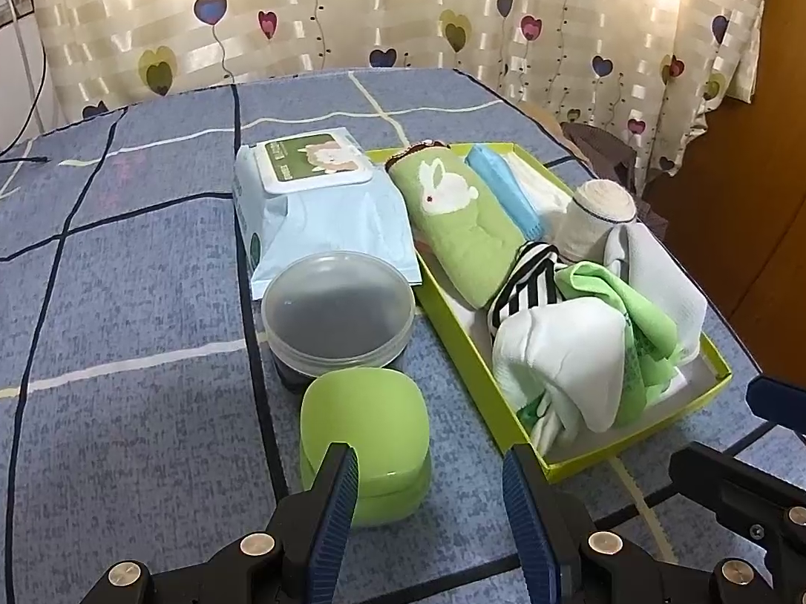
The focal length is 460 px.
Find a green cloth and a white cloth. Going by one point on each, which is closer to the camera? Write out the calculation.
Green cloth: pixel (456, 212), depth ≈ 24.1 cm
White cloth: pixel (562, 353), depth ≈ 17.2 cm
Comparison: 17.2 < 24.1
Closer: white cloth
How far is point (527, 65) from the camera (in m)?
0.649
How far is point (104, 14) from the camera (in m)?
0.335
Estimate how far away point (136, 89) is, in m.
0.426
